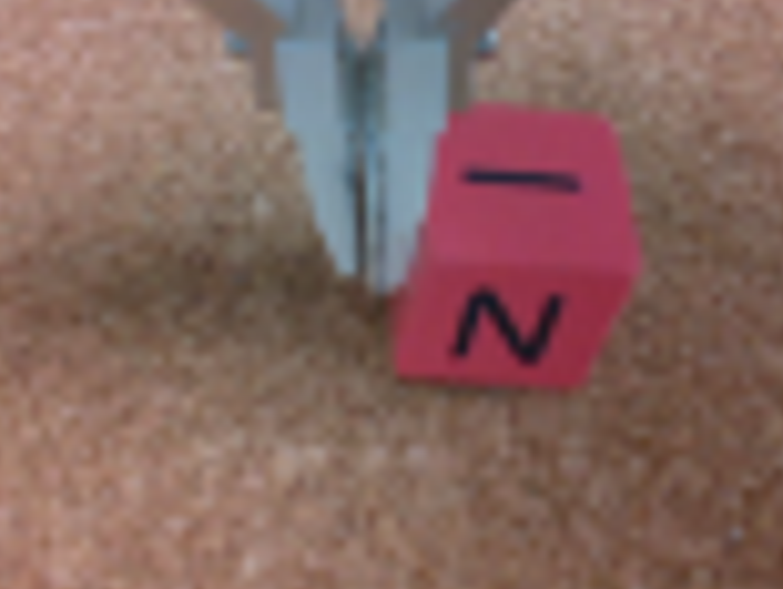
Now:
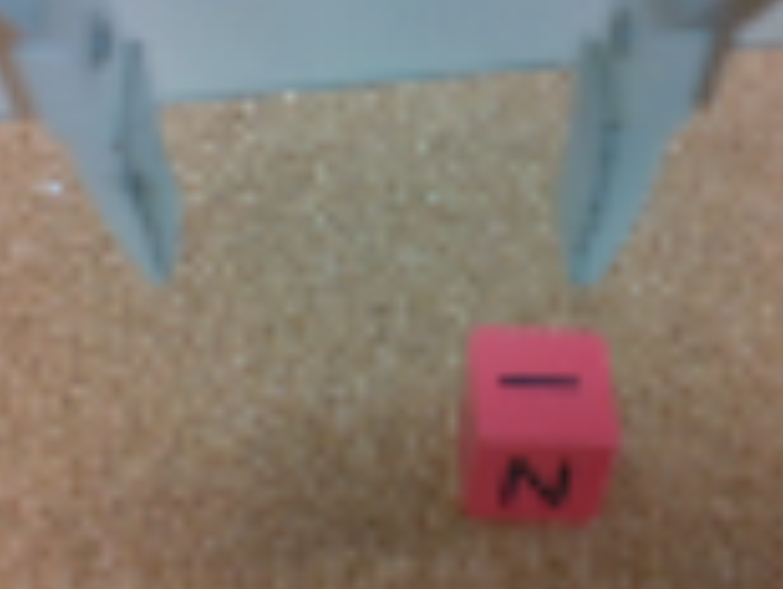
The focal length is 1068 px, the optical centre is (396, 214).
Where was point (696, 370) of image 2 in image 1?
[737, 177]
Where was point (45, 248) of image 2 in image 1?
out of view
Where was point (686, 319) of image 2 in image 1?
[721, 111]
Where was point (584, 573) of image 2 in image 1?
[578, 458]
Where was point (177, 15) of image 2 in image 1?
out of view
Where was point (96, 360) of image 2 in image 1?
out of view
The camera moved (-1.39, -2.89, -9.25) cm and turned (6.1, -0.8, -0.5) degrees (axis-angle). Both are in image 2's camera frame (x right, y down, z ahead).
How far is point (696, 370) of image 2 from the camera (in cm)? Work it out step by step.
Match in image 1: (737, 177)
Lens distortion: small
Without the rotation = (737, 177) rotated by (-6.1, 0.8, 0.5) degrees = (754, 294)
Disparity in y = 294 − 370 = -76 px
Pixels from centre = 294 − 214 = 80 px
Depth = (focal length × move down − pixels from centre × move ahead) / disparity = (1068 × (-2.89) − 80 × (-9.25)) / (-76) = (-3086.52 − (-740)) / (-76) = -2346.52 / (-76) = 30.9 cm
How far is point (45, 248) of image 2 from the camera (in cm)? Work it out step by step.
Match in image 1: out of view, so can't triangulate
Estimated depth ≈ 33.0 cm
